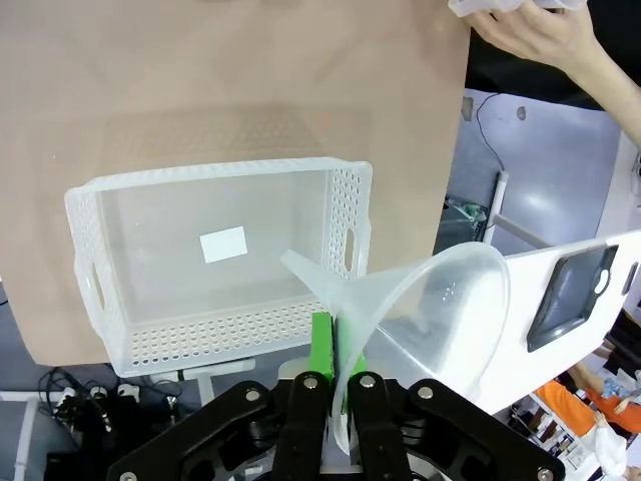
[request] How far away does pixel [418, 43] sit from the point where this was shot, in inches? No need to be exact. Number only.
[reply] 15
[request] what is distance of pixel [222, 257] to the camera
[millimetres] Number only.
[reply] 412
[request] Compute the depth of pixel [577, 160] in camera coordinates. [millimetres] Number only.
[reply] 1996
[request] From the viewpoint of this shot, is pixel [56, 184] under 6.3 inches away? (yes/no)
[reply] no
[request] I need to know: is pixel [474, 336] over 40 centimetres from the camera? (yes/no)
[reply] no
